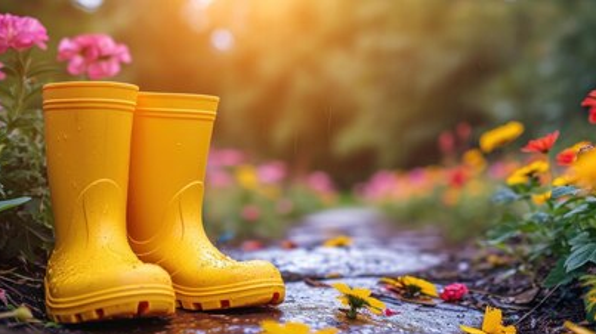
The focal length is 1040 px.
The object referred to as the yellow rain boot at pixel 93,209 is roughly 237 mm long.
